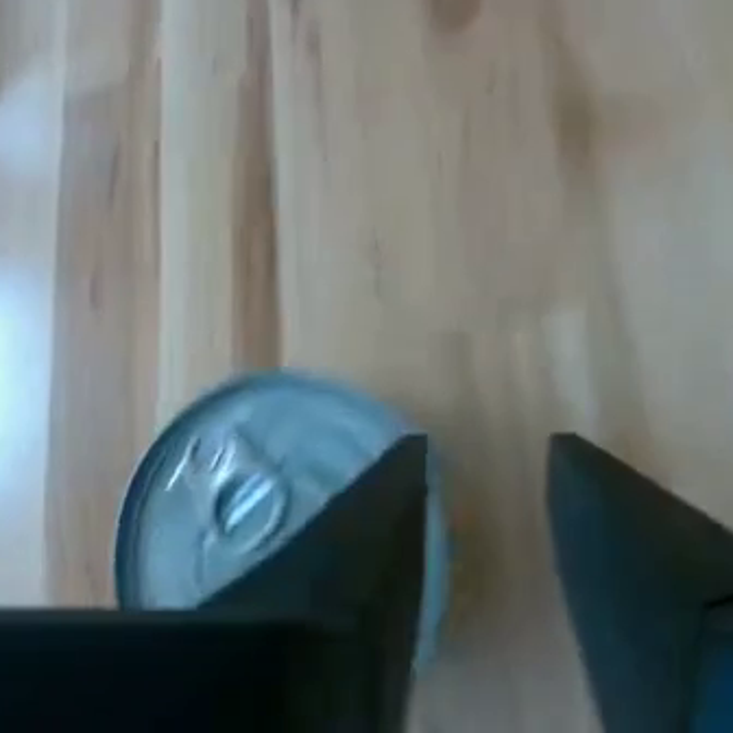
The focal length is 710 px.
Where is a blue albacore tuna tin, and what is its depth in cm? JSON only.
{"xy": [280, 437], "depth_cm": 16.7}
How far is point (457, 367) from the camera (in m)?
0.192
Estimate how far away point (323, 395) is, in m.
0.167
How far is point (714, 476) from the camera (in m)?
0.167
